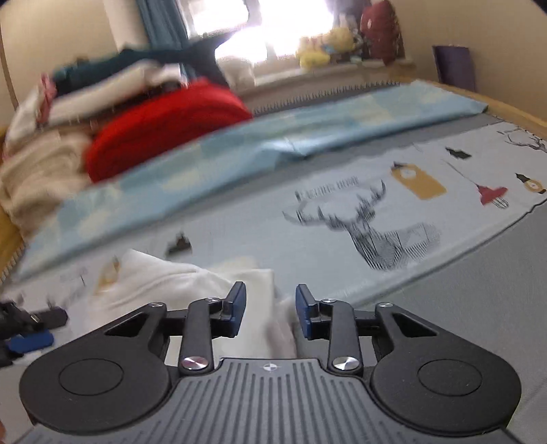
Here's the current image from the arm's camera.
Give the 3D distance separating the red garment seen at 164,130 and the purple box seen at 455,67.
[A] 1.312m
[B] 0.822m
[A] 1.312m
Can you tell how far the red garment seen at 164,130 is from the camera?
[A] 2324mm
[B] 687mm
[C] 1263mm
[B] 687mm
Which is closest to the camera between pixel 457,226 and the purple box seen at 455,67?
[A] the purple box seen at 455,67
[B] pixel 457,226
[B] pixel 457,226
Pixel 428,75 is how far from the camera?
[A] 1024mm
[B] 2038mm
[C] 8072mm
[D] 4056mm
[A] 1024mm
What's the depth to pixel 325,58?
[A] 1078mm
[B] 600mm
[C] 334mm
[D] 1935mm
[A] 1078mm
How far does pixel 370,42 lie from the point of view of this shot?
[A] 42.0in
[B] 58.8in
[A] 42.0in
